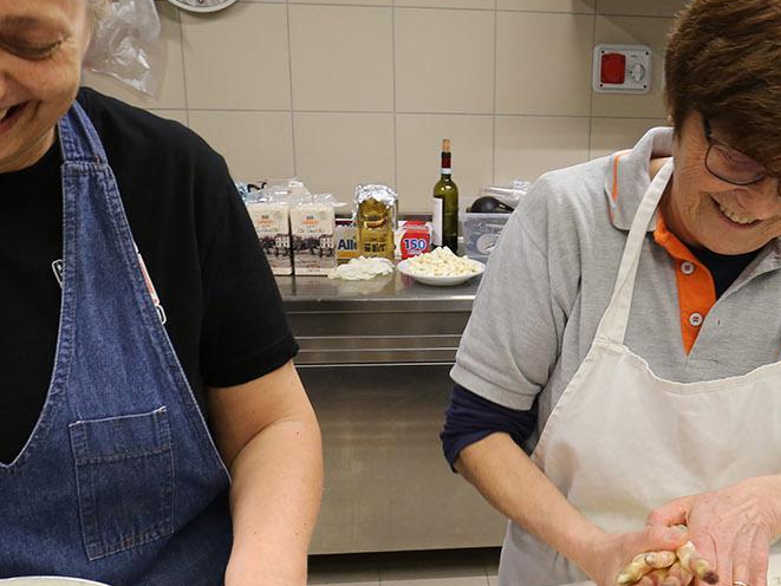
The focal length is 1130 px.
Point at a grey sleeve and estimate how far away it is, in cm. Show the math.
Position in the image: (521, 306)
Opposite edges: (495, 403), (555, 184)
Apparent size = sqrt((555 - 495)^2 + (403 - 184)^2) = 227 px
Physical size: about 25.6 cm
Depth = focal length * physical size / apparent size = 1130 * 25.6 / 227 = 127.4 cm
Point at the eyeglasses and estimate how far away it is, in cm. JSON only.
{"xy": [756, 171], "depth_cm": 108.2}
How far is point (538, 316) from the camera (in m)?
1.26
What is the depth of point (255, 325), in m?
1.11
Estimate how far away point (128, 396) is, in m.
1.02
